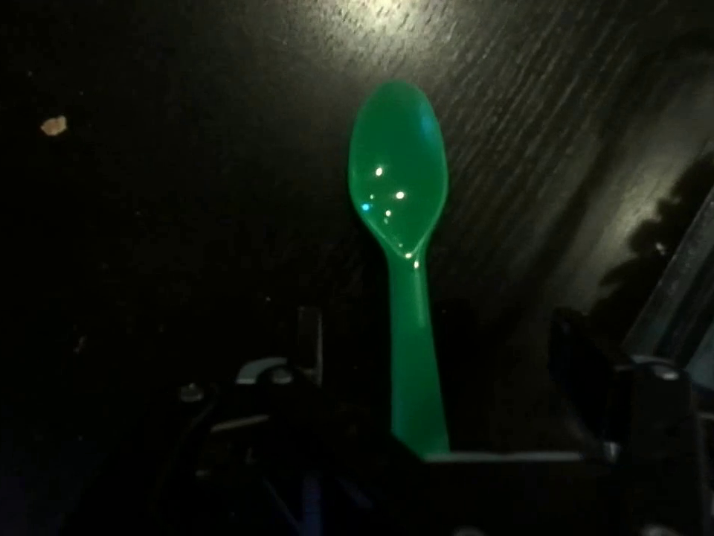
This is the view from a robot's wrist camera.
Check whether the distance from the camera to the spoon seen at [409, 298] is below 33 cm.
yes
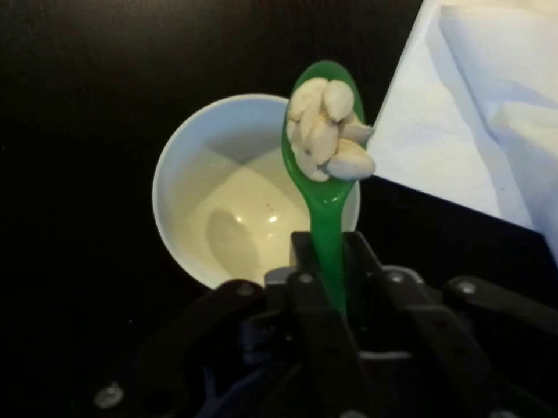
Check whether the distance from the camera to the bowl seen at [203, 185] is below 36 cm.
yes
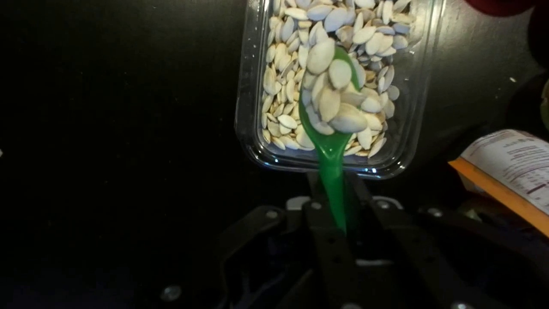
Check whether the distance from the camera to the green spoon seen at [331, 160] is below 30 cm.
yes
